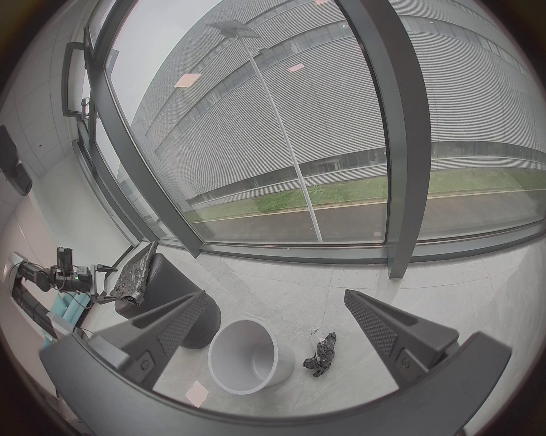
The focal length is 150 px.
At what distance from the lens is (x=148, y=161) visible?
87.7 centimetres

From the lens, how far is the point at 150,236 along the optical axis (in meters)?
2.12

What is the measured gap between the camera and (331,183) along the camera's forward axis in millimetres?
528

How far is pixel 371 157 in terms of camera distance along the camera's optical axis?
1.345 ft

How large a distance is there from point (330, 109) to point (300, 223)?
1.663 ft

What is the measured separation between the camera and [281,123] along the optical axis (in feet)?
1.48

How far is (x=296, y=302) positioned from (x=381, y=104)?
2.620 ft

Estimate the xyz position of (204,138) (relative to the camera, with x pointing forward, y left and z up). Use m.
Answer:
(0.595, 0.314, 0.374)

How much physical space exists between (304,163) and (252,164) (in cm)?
22.1

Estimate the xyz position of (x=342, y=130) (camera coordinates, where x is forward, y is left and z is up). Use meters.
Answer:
(0.396, -0.220, 0.277)

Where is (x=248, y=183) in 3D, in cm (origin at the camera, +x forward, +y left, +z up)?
(68.0, 11.5, 16.6)

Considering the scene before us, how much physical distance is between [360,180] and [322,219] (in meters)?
0.24

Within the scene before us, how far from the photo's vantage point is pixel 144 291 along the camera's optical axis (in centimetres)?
37.7

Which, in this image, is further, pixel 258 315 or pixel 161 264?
pixel 258 315

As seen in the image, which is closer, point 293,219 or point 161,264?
point 161,264

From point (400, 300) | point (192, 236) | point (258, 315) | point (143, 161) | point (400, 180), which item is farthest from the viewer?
point (192, 236)

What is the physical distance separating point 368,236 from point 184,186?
1104 millimetres

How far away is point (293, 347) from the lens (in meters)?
0.46

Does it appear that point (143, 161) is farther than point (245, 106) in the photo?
Yes

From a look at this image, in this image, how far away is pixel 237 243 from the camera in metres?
1.08

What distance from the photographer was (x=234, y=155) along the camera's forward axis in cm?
60.2

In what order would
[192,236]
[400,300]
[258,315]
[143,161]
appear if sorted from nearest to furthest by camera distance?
[400,300]
[258,315]
[143,161]
[192,236]

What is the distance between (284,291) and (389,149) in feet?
2.38
